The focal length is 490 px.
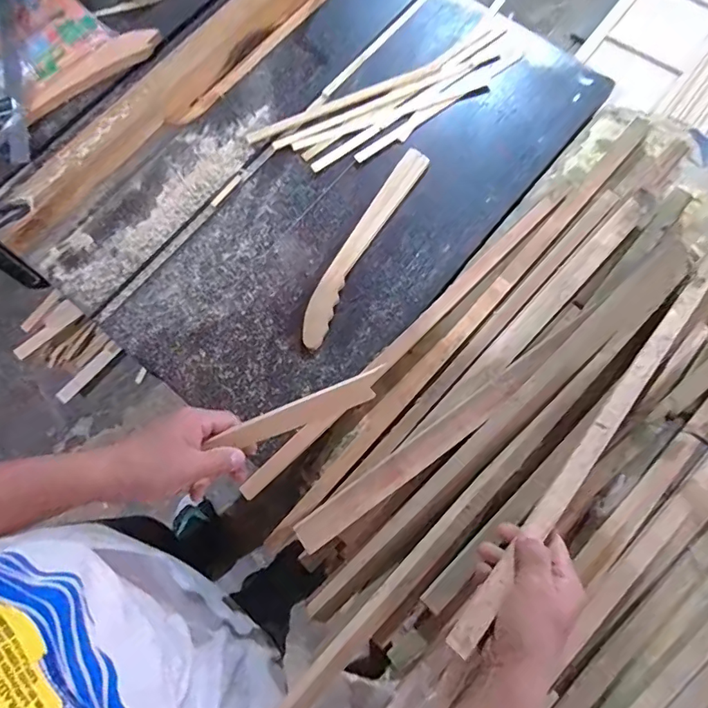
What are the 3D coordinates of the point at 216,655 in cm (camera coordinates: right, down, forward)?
(-14.8, 32.5, 52.5)

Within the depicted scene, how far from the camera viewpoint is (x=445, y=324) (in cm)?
63.0

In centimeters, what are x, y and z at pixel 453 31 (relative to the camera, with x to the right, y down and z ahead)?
(15.2, -49.4, 74.6)

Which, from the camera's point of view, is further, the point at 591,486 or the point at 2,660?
the point at 591,486

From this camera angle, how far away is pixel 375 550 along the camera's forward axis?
1.738 feet

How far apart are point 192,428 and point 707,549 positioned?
56.9 centimetres

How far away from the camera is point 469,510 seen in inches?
20.20

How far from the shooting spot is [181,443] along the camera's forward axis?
0.439 m

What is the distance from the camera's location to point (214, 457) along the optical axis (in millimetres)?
457

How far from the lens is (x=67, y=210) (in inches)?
27.10

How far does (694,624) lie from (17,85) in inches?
43.73

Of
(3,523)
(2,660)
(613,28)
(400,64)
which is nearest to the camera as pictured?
(2,660)

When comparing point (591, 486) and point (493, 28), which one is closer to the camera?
point (591, 486)

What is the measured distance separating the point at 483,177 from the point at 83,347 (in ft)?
4.424

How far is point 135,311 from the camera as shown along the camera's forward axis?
0.651 meters

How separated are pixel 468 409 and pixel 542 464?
10.1 centimetres

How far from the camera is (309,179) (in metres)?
0.693

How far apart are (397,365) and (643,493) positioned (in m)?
0.313

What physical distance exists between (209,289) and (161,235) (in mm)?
111

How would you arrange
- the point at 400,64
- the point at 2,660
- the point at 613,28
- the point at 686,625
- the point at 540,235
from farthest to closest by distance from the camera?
the point at 613,28
the point at 400,64
the point at 540,235
the point at 686,625
the point at 2,660

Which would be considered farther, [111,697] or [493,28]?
[493,28]

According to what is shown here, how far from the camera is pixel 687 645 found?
510mm

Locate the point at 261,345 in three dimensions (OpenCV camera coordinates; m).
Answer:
(-0.119, -0.010, 0.628)
